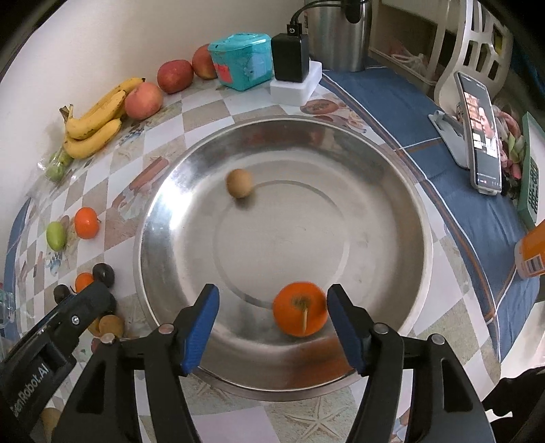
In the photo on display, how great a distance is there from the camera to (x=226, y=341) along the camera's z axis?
14.0cm

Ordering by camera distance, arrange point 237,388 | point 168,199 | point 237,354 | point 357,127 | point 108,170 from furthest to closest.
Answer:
1. point 108,170
2. point 357,127
3. point 168,199
4. point 237,354
5. point 237,388

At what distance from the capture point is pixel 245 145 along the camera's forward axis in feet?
0.638

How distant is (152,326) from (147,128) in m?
0.297

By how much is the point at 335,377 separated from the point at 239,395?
0.059 meters

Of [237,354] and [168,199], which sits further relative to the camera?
[168,199]

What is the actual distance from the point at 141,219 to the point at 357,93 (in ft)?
1.069

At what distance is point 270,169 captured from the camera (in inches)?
7.75

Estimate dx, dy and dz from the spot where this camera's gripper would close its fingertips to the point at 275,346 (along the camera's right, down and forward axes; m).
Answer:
(0.001, 0.046, 0.009)

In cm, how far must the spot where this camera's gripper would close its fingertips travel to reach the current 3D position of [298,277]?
3.5

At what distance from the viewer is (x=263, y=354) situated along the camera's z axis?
134 millimetres

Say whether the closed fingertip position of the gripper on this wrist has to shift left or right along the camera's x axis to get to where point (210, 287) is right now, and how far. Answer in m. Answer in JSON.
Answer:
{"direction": "left", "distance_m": 0.035}

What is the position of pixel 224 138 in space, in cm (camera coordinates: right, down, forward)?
(-4.6, -9.3, 18.5)

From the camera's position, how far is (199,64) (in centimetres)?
27.1

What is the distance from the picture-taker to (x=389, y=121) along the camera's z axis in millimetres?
216

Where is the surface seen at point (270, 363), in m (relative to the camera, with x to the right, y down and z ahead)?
(0.000, 0.091, 0.128)

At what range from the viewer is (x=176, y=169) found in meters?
0.173

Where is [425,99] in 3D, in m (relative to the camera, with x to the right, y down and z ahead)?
(0.282, -0.247, 0.242)

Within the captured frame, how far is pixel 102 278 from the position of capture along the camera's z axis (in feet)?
0.503

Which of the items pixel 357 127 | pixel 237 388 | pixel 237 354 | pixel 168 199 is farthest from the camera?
pixel 357 127

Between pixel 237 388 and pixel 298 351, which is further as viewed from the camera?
pixel 298 351

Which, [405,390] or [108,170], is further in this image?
[108,170]

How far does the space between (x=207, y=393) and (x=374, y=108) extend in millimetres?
376

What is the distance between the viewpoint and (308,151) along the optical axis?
193 mm

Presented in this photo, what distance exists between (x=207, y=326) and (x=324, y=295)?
0.076 metres

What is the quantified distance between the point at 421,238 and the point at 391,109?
221 millimetres

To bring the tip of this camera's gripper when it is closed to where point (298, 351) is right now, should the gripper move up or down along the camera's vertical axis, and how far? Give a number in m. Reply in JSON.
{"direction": "down", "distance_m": 0.048}
